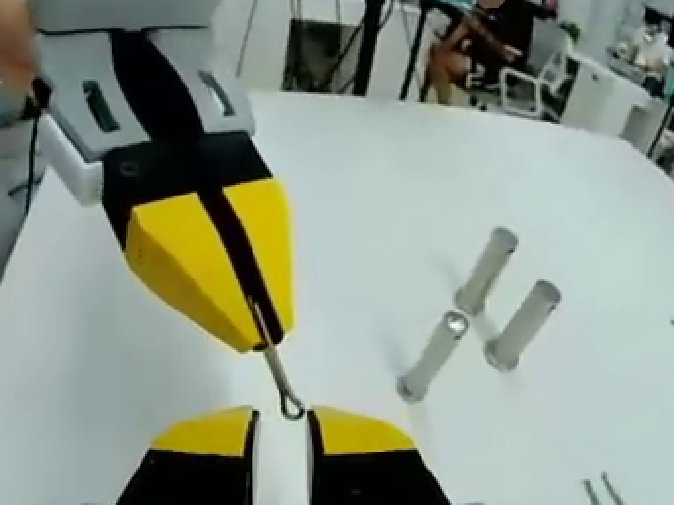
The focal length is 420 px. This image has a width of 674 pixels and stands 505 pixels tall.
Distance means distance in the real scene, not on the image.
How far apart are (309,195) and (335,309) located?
5.06 inches

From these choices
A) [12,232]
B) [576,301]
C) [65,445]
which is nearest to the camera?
[65,445]

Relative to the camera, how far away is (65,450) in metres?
0.15

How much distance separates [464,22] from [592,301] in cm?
201.6

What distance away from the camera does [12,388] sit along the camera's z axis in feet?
0.53

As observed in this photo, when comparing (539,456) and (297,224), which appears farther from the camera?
(297,224)

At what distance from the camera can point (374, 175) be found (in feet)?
1.35

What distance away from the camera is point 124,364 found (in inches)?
7.81

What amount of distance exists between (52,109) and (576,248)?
454mm

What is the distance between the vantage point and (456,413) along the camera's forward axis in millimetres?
224

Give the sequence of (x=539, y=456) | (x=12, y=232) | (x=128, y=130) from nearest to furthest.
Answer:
(x=128, y=130), (x=539, y=456), (x=12, y=232)

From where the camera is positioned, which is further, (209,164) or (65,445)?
(65,445)

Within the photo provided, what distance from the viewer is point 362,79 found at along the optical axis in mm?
832

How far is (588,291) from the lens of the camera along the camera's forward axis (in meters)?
0.34

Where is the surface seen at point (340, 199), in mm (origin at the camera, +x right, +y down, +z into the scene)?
(4, -46, 365)

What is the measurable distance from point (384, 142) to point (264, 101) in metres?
0.17

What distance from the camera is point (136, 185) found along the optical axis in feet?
0.33

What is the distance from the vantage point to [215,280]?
0.10 metres

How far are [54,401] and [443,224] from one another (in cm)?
32.7

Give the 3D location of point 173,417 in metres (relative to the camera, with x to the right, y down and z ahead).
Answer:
(-0.078, 0.084, 0.185)

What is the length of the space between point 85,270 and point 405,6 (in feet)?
6.56

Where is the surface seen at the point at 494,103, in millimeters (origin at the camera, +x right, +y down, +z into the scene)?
(904, -801, 2107)

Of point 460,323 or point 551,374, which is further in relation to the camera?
point 551,374
